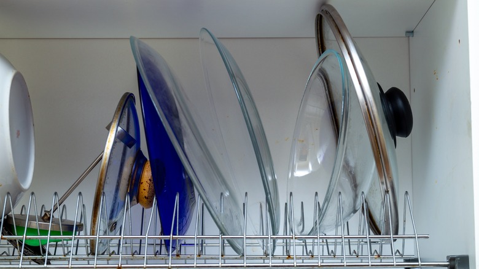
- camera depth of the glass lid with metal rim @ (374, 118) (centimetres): 77.6
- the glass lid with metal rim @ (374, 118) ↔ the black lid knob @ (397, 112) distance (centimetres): 11.5
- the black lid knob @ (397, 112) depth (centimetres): 88.2
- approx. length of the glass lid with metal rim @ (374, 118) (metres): 0.248
